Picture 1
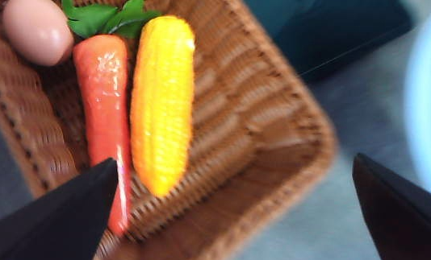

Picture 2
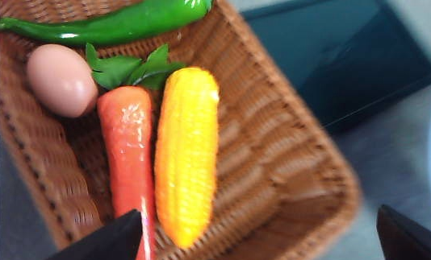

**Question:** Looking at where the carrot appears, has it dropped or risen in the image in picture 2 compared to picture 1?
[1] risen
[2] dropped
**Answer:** [2] dropped

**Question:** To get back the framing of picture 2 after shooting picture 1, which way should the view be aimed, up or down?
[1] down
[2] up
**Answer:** [2] up

